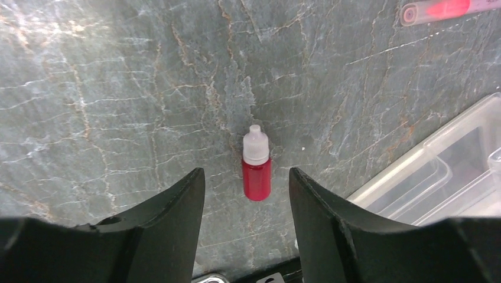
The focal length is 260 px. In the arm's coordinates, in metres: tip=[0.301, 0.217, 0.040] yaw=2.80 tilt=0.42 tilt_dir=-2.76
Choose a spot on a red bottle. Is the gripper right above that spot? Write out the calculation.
Red bottle: pixel (256, 161)
Spot straight below the gripper: (232, 141)
Offset right in the image ~ 0.011 m
Offset up in the image ~ -0.007 m
Image right, in the arm's axes = (cos(yaw), sin(yaw)) = (cos(2.80), sin(2.80)) = (-0.942, 0.335)
Image up, in the arm's axes = (-sin(yaw), cos(yaw)) = (-0.335, -0.942)
Move = offset right * image right + offset up * image up = 0.011 * (-0.942, 0.335) + (-0.007) * (-0.335, -0.942) = (-0.008, 0.010) m
New position = tip + move = (0.301, 0.217) + (-0.008, 0.010) = (0.293, 0.227) m
Distance to move = sqrt((-0.008)**2 + 0.010**2) = 0.013 m
Lined up (within 0.02 m)? 0.013 < 0.02, so yes
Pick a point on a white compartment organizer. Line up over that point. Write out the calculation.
White compartment organizer: pixel (439, 184)
Spot straight below the gripper: (232, 141)
Offset right in the image ~ 0.189 m
Offset up in the image ~ -0.069 m
Image right, in the arm's axes = (cos(yaw), sin(yaw)) = (cos(2.80), sin(2.80)) = (-0.942, 0.335)
Image up, in the arm's axes = (-sin(yaw), cos(yaw)) = (-0.335, -0.942)
Move = offset right * image right + offset up * image up = 0.189 * (-0.942, 0.335) + (-0.069) * (-0.335, -0.942) = (-0.155, 0.128) m
New position = tip + move = (0.301, 0.217) + (-0.155, 0.128) = (0.146, 0.345) m
Distance to move = sqrt((-0.155)**2 + 0.128**2) = 0.201 m
Lined up before moving (within 0.02 m)? 0.201 >= 0.02, so no
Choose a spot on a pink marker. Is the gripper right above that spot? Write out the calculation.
Pink marker: pixel (428, 11)
Spot straight below the gripper: (232, 141)
Offset right in the image ~ 0.127 m
Offset up in the image ~ 0.076 m
Image right, in the arm's axes = (cos(yaw), sin(yaw)) = (cos(2.80), sin(2.80)) = (-0.942, 0.335)
Image up, in the arm's axes = (-sin(yaw), cos(yaw)) = (-0.335, -0.942)
Move = offset right * image right + offset up * image up = 0.127 * (-0.942, 0.335) + 0.076 * (-0.335, -0.942) = (-0.145, -0.029) m
New position = tip + move = (0.301, 0.217) + (-0.145, -0.029) = (0.156, 0.188) m
Distance to move = sqrt((-0.145)**2 + (-0.029)**2) = 0.148 m
Lined up (within 0.02 m)? 0.148 >= 0.02, so no
